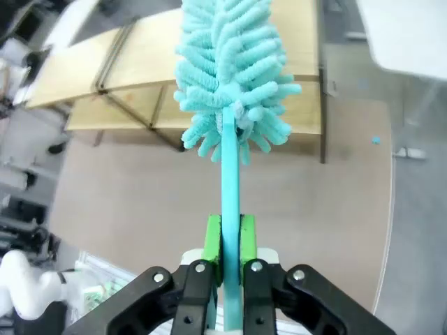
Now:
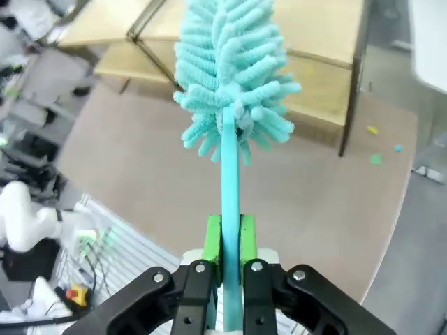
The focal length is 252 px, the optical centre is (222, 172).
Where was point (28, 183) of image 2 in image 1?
[23, 249]
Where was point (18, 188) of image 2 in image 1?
[16, 257]
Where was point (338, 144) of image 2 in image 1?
[318, 152]
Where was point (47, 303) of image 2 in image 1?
out of view
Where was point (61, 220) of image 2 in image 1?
[65, 282]
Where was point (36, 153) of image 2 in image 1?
[24, 218]
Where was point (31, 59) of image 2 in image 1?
[2, 124]
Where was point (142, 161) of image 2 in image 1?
[131, 209]
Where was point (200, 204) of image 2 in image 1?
[198, 239]
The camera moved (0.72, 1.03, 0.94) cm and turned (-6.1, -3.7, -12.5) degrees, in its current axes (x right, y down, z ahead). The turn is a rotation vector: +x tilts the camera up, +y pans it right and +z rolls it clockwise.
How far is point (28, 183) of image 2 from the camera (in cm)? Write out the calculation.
Match in image 1: (23, 249)
Lens distortion: too large to triangulate
Depth: about 191.4 cm
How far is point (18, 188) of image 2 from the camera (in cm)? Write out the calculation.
Match in image 1: (16, 257)
Lens distortion: too large to triangulate
Depth: about 66.4 cm
